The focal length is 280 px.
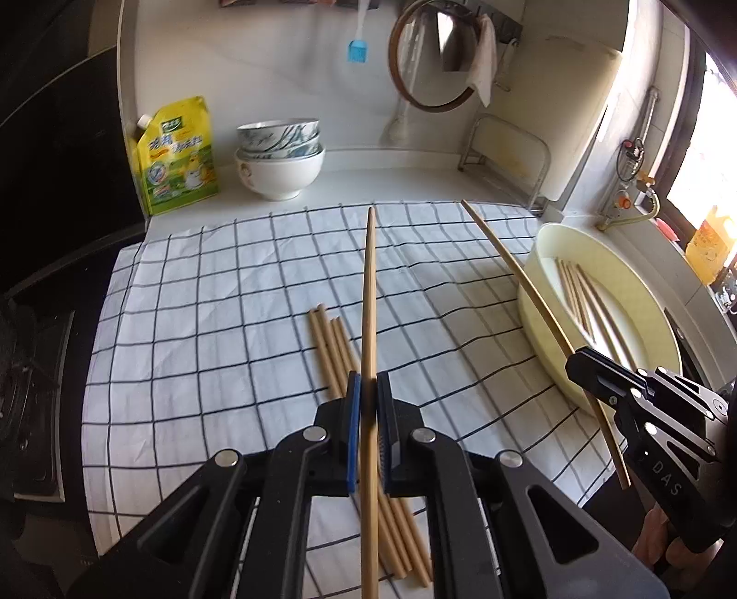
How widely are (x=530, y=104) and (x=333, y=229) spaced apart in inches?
19.54

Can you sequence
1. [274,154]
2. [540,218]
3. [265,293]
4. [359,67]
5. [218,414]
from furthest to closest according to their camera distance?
1. [540,218]
2. [359,67]
3. [274,154]
4. [265,293]
5. [218,414]

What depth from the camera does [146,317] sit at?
0.729 ft

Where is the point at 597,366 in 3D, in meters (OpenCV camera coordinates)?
(0.127, 0.031, 0.115)

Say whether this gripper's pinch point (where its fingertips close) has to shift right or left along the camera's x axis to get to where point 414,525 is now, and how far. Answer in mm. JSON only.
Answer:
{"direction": "right", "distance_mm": 33}

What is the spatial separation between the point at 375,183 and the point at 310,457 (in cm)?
49.0

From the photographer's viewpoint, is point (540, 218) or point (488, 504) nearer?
point (488, 504)

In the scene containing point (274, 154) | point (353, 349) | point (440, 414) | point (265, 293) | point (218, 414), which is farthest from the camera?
point (274, 154)

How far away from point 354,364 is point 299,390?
51 mm

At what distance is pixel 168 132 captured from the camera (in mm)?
289

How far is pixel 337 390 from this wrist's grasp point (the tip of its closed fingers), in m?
0.093

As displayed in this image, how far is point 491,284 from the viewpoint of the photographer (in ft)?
1.101

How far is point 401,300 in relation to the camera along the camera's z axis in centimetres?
29.2

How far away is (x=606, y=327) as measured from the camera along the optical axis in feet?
0.914

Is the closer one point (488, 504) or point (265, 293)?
point (488, 504)

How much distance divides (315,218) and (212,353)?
0.216m

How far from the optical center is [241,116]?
1.135ft

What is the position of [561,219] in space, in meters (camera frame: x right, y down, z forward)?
(0.424, -0.198, 0.490)

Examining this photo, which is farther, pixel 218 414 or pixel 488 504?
pixel 218 414

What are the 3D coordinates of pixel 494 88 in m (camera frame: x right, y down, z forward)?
(0.289, -0.503, 0.444)

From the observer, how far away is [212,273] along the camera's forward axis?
278mm

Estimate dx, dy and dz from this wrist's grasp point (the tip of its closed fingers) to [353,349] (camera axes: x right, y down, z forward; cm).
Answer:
(-1.2, 0.1, 11.7)

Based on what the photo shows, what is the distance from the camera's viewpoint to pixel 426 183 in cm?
51.5

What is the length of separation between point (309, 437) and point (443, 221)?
0.396 meters

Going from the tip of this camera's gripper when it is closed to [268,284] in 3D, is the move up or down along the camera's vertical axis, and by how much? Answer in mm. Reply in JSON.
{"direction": "up", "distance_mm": 60}

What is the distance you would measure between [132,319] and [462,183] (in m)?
0.635

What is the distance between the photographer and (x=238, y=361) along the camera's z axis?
22.1cm
